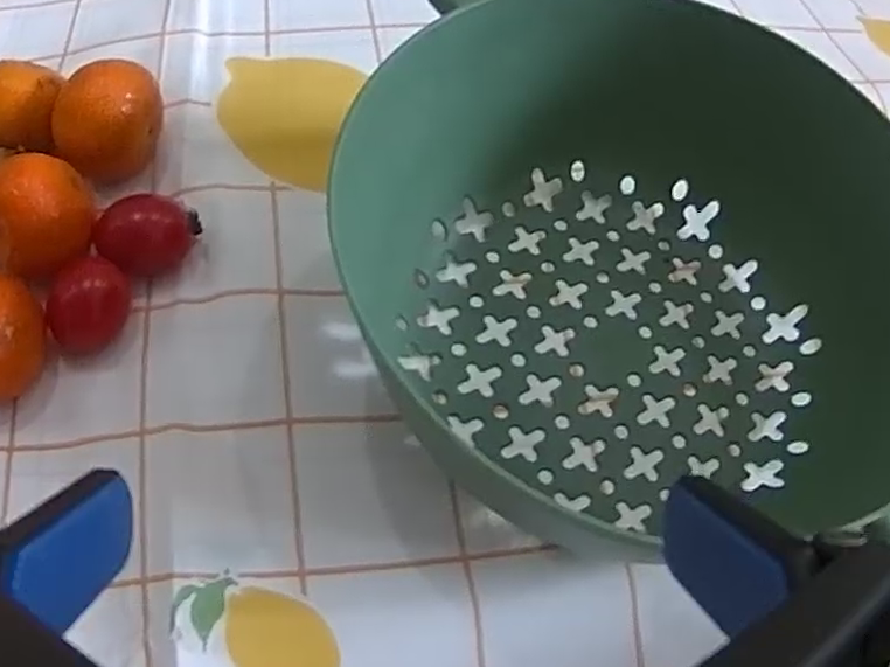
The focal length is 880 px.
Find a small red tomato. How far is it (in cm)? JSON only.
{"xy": [148, 235], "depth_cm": 30.1}
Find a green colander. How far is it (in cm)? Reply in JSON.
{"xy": [634, 251], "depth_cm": 33.5}
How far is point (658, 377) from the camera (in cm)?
30.4
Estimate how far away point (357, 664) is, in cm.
23.8
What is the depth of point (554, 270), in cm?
32.7
